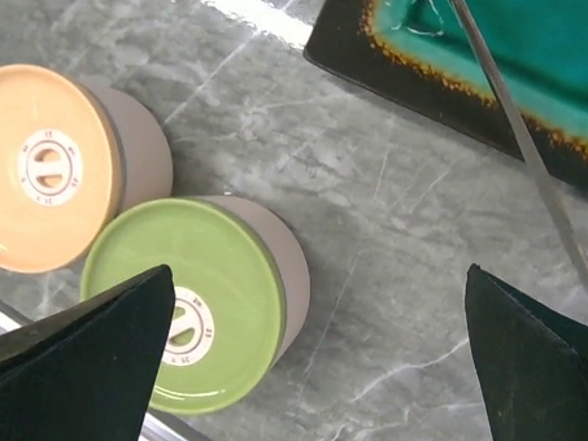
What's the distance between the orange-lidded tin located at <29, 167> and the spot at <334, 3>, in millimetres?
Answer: My estimate is 193 mm.
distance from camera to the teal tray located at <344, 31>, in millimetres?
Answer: It's about 282 mm away.
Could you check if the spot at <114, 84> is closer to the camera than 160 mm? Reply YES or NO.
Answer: NO
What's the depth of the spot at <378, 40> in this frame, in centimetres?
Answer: Depth: 28.2 cm.
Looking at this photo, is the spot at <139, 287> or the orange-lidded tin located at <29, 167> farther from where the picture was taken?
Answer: The orange-lidded tin located at <29, 167>, by depth.
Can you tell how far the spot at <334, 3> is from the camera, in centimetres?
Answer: Its depth is about 27.8 cm.
